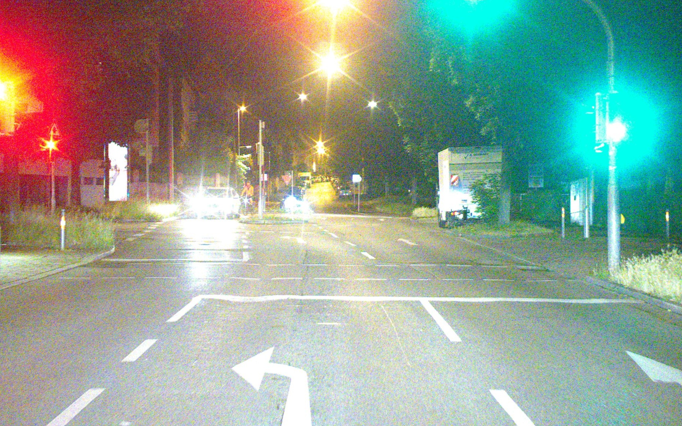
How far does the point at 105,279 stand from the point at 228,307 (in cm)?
527

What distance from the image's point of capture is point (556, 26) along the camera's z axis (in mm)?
38078

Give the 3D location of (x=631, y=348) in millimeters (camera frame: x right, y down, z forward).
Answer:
(2809, 1297, 12097)

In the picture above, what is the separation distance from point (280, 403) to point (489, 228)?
3346 cm

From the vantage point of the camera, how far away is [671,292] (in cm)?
1693

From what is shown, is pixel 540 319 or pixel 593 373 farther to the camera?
pixel 540 319

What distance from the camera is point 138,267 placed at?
23713 mm

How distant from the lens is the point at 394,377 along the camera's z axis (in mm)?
10268

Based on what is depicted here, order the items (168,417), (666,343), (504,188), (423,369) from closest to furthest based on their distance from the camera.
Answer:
(168,417) → (423,369) → (666,343) → (504,188)

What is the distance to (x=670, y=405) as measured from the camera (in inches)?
349

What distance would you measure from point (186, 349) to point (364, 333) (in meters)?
2.34

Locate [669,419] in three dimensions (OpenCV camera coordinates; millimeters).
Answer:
(2190, 1368, 8352)

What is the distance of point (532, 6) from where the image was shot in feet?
132

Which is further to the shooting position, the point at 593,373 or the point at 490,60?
the point at 490,60

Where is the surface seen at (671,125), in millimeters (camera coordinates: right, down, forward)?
(17856, -4677, 67564)

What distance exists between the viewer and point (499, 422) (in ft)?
26.7

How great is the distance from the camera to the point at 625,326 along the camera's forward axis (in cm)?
1422

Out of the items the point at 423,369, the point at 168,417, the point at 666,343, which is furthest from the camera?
the point at 666,343

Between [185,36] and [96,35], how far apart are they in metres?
6.33

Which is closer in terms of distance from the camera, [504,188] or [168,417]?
[168,417]

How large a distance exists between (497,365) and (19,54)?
70.7 feet

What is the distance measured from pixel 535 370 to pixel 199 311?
18.5 feet

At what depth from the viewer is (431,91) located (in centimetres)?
5663
